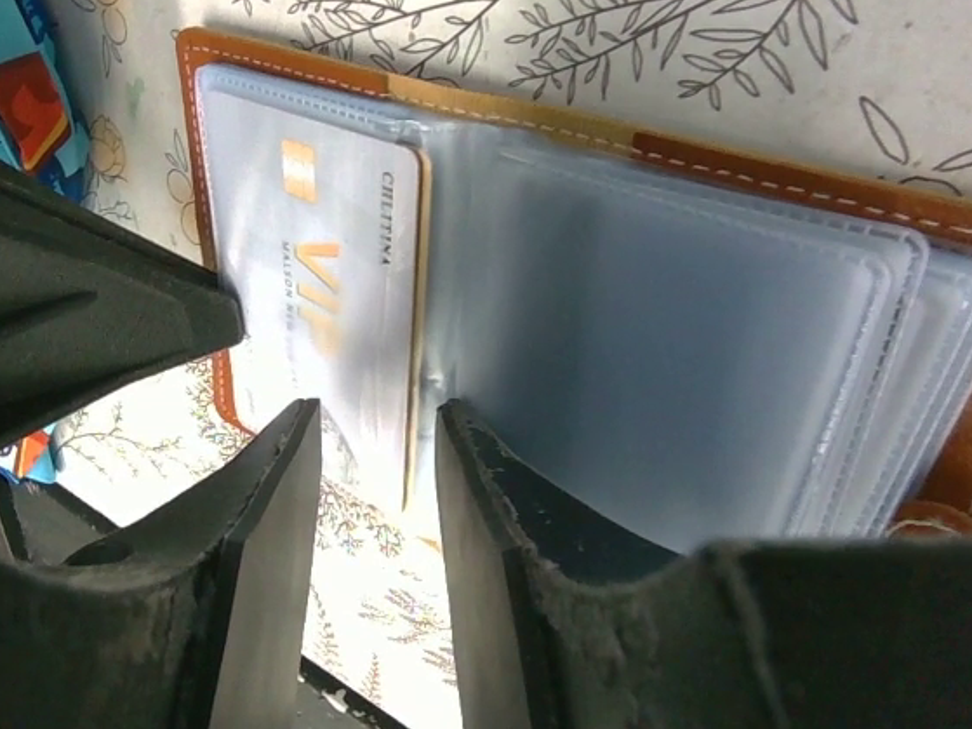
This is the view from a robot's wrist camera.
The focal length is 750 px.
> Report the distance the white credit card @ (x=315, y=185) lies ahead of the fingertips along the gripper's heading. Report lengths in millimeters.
30
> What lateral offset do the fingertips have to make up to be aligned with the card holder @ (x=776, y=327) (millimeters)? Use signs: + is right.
52
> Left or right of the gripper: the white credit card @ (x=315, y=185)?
left
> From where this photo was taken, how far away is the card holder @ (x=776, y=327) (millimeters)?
97
